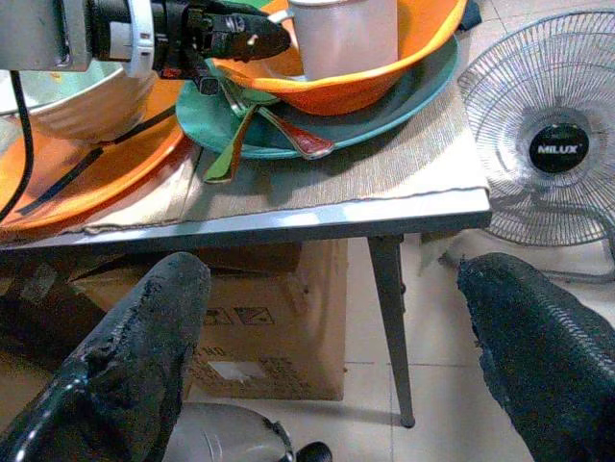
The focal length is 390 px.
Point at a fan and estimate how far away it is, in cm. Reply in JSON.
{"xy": [539, 91], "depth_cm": 71.3}
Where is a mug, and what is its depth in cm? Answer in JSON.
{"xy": [344, 36], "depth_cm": 27.3}
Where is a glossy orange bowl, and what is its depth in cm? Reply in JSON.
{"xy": [428, 23], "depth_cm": 29.6}
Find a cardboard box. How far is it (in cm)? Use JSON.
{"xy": [274, 329], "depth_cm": 58.2}
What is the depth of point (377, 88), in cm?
27.2
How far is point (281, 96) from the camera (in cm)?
27.8
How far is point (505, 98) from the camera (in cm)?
73.3
